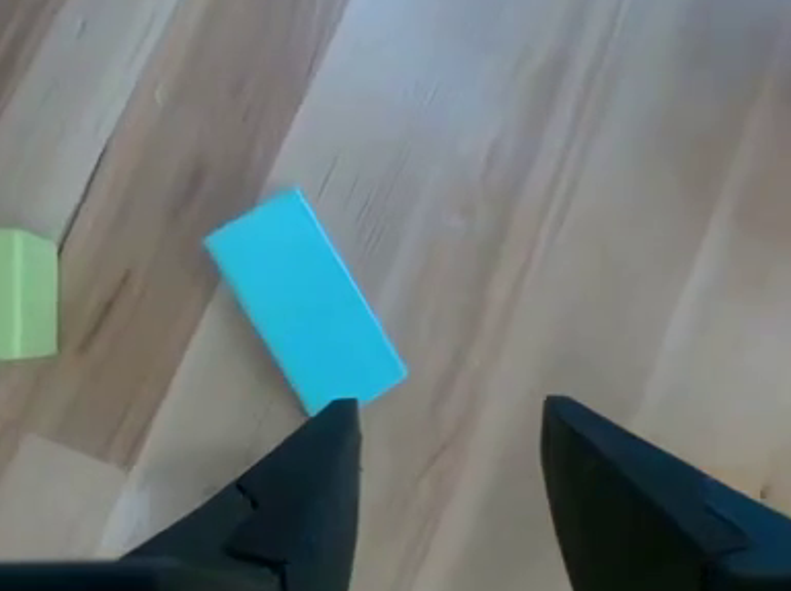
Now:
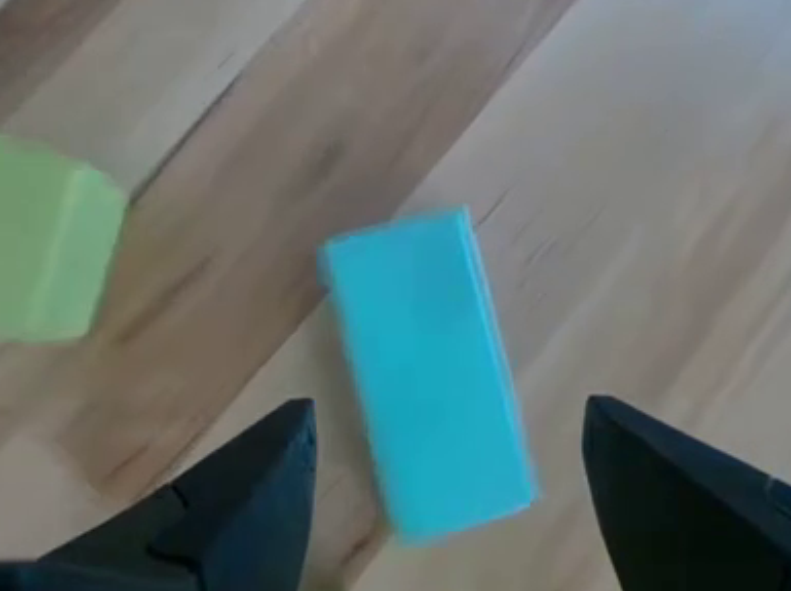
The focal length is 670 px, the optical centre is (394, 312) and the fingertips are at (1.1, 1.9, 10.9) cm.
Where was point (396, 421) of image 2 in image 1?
[290, 345]
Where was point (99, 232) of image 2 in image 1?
[44, 277]
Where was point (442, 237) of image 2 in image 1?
[292, 211]
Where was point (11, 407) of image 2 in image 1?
[16, 418]
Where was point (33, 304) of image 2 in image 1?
[13, 341]
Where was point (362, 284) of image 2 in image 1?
[239, 257]
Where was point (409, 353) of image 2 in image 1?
[287, 297]
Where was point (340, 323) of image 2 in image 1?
[232, 289]
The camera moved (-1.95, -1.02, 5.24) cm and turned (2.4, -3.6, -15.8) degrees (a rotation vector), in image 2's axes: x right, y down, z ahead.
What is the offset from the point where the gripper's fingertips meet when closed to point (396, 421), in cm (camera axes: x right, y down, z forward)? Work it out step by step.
In image 1: (290, 345)
Lens distortion: small
With the camera's turn undone = (290, 345) rotated by (-2.4, 3.6, 15.8) degrees = (323, 349)
Shift in x = 323 - 396 = -73 px
Pixels from centre = 323 - 394 = -71 px
Depth = (focal length * move right - pixels from centre * move ahead) / shift = (670 * (-1.95) - (-71) * 5.24) / (-73) = (-1306.5 - (-372.04)) / (-73) = -934.46 / (-73) = 12.8 cm
Right of the camera = (x - centre x) * depth / focal length = (396 - 394) * 12.8 / 670 = 0.0 cm
Down from the camera = (y - centre y) * depth / focal length = (421 - 312) * 12.8 / 670 = 2.1 cm
Offset = (right, down, depth) - fingertips = (0.0, 2.1, 12.8) - (1.1, 1.9, 10.9) = (-1.1, 0.2, 1.9) cm
Would the fingertips close on that exact spot? no
